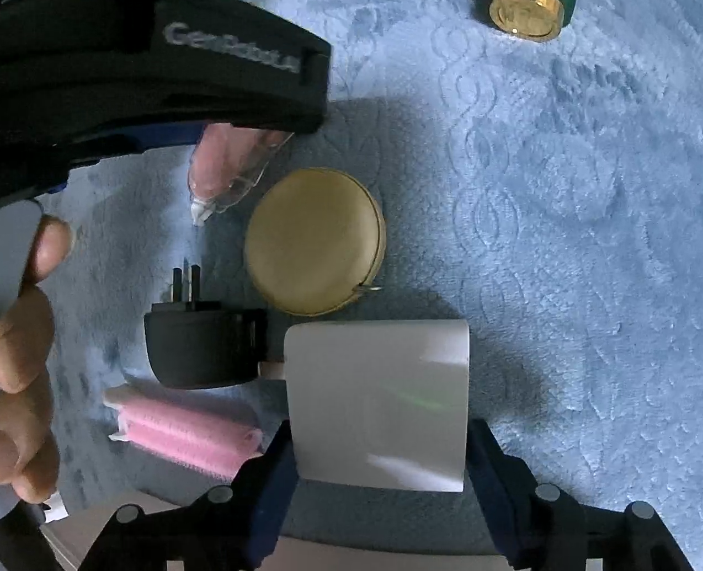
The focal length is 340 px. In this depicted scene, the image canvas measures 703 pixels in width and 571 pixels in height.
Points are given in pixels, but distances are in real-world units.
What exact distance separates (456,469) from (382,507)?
0.042 meters

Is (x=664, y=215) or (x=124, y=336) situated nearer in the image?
(x=664, y=215)

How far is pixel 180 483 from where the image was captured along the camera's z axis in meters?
0.133

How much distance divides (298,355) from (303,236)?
0.035 m

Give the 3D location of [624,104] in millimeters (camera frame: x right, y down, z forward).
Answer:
(95, -73, 82)

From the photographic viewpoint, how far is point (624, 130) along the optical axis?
8.2 centimetres

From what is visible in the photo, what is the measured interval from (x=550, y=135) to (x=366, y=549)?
167 mm

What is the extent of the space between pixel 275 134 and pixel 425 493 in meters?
0.138

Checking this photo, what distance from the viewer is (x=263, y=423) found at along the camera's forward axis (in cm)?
11.8

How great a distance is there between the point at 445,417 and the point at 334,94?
11.7cm

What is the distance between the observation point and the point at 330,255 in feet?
0.319

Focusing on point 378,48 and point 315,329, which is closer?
point 315,329

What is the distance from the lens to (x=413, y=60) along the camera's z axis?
10.7 centimetres

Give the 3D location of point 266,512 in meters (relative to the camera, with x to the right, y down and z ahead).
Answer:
(-0.022, 0.054, 0.068)

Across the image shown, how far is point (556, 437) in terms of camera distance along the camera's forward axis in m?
0.086

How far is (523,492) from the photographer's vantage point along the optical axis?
2.47 inches

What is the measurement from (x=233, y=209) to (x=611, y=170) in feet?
0.448

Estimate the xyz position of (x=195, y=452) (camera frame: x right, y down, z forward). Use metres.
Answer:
(-0.063, 0.062, 0.111)

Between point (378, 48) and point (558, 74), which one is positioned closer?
point (558, 74)

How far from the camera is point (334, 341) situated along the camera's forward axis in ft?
0.287

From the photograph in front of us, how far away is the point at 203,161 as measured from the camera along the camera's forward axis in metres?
0.116
